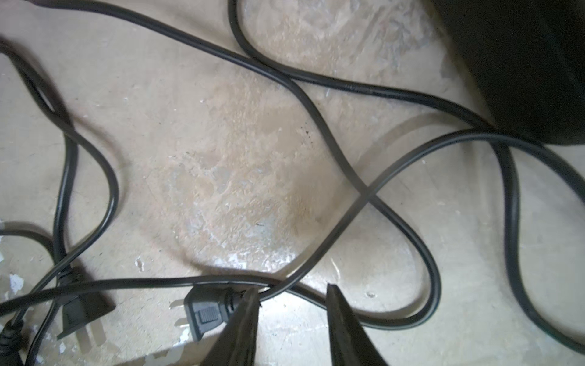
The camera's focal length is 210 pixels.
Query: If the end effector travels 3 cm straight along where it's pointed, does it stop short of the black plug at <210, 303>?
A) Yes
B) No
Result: B
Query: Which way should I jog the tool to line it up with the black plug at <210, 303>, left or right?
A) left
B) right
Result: A
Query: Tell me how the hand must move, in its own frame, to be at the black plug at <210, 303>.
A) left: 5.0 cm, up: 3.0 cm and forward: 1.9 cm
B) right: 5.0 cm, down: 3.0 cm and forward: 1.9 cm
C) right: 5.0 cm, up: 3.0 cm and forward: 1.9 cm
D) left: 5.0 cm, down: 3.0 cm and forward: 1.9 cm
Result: D
